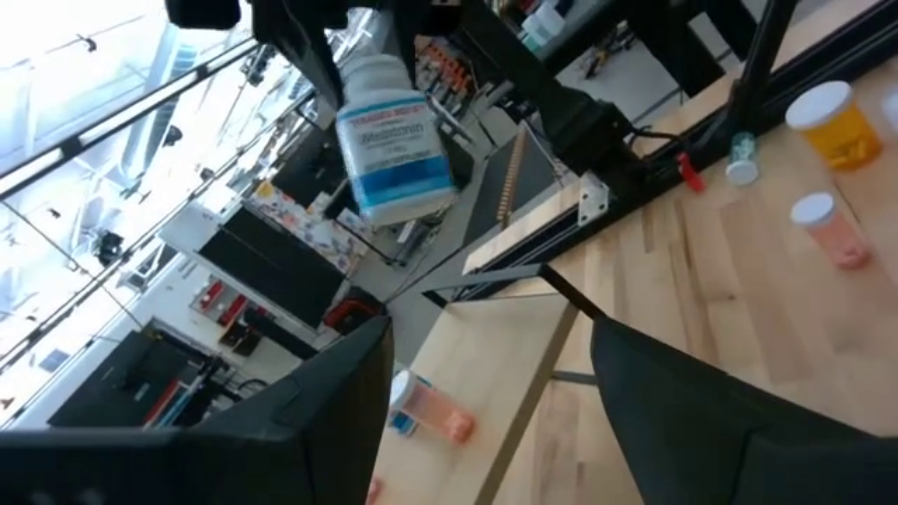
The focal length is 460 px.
Which half of the photo could you skip when looking for the pink vial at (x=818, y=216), left or right?
=> left
For someone being photographed and looking back at this camera, is the white cap at (x=824, y=100) on their right or left?
=> left
If a scanner read this picture from top to bottom, which of the white cap at (x=824, y=100) or the pink vial would get scanned last?
=> the pink vial
Going to the pink vial after the bottle at (x=394, y=156), would the gripper head left or right?
=> right
From the camera's view, would pushing the white cap at (x=824, y=100) on its right side make it slide toward the bottle at (x=394, y=156)?
=> yes
